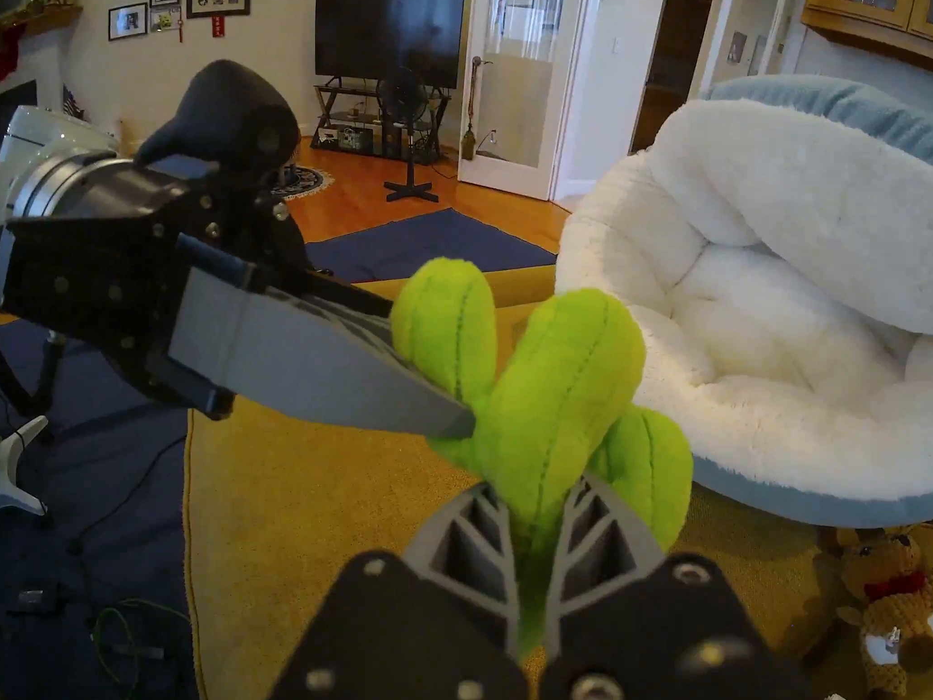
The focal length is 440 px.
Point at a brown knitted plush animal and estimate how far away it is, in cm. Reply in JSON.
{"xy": [916, 608], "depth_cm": 26.2}
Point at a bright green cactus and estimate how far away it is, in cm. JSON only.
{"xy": [556, 419], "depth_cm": 10.0}
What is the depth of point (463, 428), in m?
0.112
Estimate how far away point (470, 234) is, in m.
2.619
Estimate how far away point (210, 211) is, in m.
0.124
